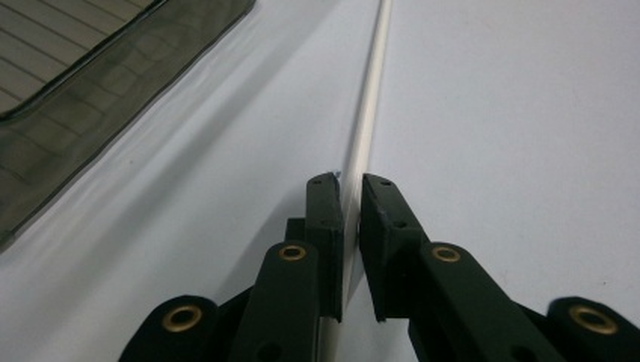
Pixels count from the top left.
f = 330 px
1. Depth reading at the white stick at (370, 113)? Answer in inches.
5.3 inches
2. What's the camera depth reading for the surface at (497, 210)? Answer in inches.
4.8 inches
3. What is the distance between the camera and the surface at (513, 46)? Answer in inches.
6.3 inches
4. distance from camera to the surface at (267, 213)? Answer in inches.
4.5 inches
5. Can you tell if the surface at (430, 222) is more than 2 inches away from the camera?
yes
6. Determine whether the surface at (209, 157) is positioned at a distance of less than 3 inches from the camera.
no
